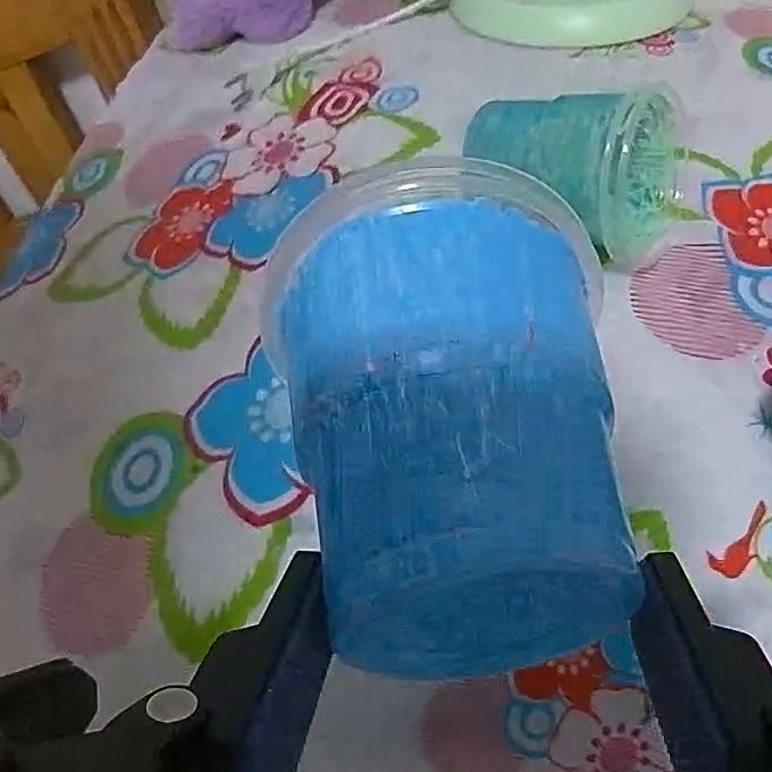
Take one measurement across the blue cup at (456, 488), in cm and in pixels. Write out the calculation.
Actual size ≈ 9.4 cm
Endpoints: (412, 162), (482, 678)
Apparent size = √((482 − 412)² + (678 − 162)²) = 521 px
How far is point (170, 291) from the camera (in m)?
0.318
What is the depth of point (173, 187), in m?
0.368
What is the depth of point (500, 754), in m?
0.190
